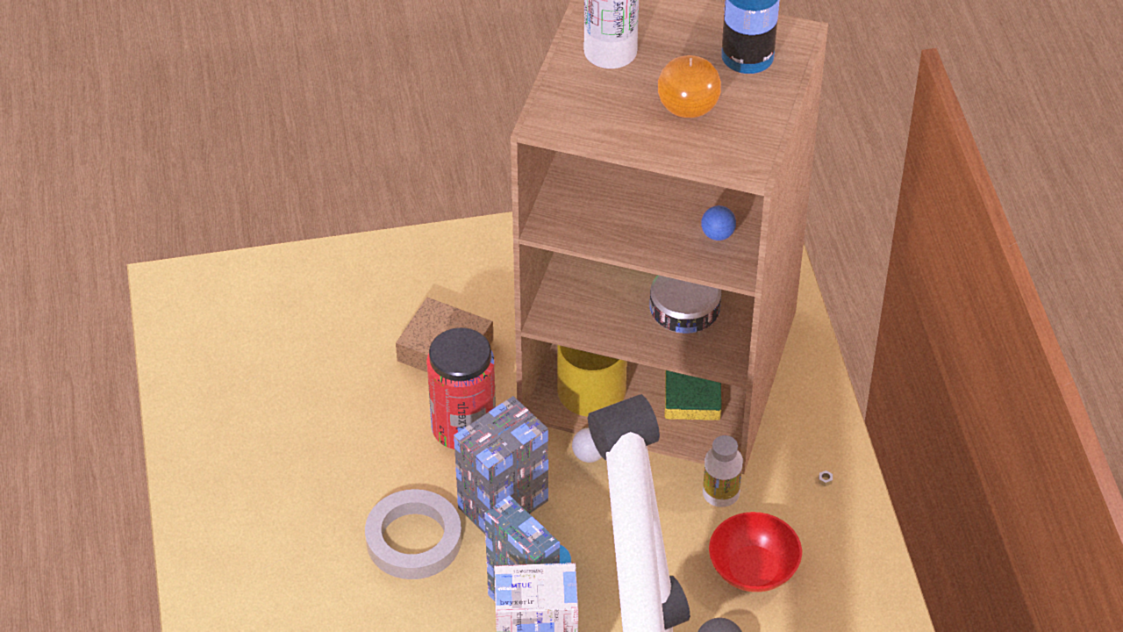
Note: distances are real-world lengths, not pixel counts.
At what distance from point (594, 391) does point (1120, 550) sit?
0.674 m

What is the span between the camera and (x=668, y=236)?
2780mm

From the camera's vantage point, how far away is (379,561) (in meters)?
2.879

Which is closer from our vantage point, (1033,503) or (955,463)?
(1033,503)

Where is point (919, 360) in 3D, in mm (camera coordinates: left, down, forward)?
(-505, 62, 3420)

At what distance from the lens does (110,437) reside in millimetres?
4032

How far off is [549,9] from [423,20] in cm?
24.6

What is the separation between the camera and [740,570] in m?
2.885

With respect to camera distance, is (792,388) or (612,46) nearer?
(612,46)

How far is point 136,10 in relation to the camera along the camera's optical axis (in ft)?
15.431

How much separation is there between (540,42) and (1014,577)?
6.117 feet

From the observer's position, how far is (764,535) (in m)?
2.907

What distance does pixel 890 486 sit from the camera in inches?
145.48

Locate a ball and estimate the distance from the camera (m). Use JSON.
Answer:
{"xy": [585, 447], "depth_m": 2.963}

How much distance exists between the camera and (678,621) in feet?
8.750

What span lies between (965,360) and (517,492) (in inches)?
26.60

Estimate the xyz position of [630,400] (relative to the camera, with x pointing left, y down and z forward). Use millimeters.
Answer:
(-73, 89, 2559)

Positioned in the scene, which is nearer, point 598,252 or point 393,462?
point 598,252
